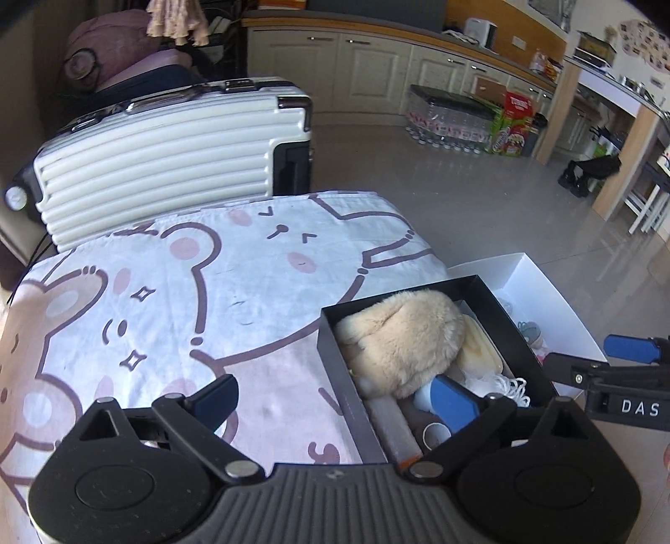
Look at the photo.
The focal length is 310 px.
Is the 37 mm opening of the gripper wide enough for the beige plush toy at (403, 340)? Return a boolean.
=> false
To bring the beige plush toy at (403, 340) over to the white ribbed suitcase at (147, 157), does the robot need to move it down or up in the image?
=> up
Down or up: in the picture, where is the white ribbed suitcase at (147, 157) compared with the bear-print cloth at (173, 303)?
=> up
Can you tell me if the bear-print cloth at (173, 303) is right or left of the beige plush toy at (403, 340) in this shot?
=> left
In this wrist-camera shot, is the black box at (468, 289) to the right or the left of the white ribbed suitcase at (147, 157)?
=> right
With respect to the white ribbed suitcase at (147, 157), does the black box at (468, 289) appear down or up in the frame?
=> down
